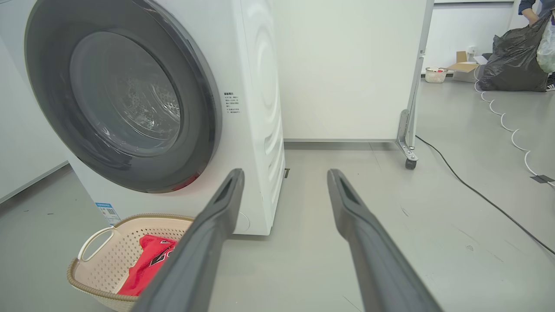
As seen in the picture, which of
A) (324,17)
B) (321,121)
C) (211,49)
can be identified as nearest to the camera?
(211,49)

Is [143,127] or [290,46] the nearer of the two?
[143,127]

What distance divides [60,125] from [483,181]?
1431 millimetres

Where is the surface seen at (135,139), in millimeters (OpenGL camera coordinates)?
(-381, 89, -568)

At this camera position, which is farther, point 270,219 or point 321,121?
point 321,121

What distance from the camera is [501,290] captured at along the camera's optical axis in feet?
1.60

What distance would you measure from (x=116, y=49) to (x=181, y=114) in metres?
0.17

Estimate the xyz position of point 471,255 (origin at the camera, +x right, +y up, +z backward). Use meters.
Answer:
(0.558, -0.238, -0.581)

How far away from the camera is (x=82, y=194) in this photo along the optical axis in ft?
3.47

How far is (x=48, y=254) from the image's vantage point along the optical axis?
2.399 ft

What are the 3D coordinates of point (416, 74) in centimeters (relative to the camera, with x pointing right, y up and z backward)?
(62.1, 43.9, -92.8)

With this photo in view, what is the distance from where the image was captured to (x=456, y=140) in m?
1.18

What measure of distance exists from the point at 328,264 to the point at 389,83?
851 millimetres

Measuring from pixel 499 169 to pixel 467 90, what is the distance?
165.5cm

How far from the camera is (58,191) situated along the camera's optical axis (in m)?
1.12

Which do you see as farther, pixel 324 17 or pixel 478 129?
pixel 478 129

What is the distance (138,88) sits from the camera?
485 millimetres

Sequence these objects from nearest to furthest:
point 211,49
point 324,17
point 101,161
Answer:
point 211,49 → point 101,161 → point 324,17

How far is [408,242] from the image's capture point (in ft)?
2.13

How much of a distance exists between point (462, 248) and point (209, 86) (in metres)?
0.82

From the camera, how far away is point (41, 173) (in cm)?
114.1

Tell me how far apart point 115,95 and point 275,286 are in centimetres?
63.2

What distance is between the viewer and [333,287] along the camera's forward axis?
0.56 meters
